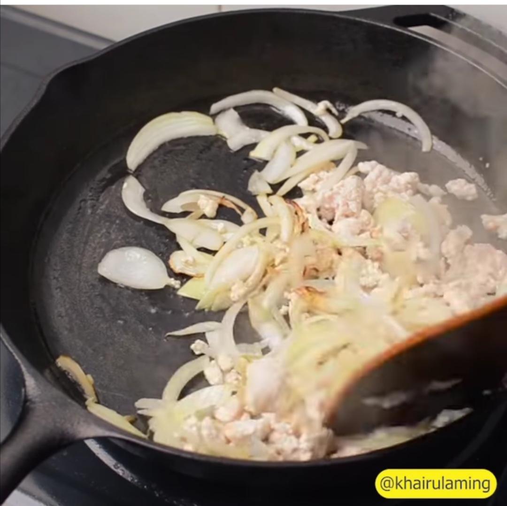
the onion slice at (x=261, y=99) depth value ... 68.4 cm
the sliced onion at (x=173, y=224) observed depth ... 62.2 cm
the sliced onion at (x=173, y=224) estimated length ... 5.8 cm
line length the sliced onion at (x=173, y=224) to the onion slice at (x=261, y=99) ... 10.6 cm
